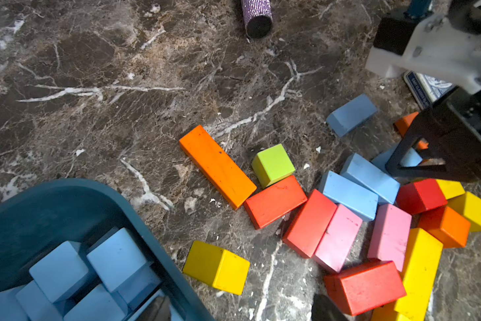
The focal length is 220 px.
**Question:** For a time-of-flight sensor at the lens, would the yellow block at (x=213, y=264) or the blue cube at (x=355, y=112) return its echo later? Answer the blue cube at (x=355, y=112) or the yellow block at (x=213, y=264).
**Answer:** The blue cube.

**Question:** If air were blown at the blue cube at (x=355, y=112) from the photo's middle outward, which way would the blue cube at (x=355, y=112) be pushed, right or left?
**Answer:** Right.

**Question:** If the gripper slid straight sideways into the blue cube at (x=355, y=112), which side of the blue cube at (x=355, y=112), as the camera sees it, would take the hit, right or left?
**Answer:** Left.

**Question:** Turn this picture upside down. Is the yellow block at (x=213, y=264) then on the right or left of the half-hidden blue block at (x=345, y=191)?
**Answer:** Right.

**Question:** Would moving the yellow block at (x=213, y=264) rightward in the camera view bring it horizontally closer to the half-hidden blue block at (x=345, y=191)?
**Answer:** Yes.

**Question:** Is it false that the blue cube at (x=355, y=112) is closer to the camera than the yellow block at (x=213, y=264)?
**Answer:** Yes.

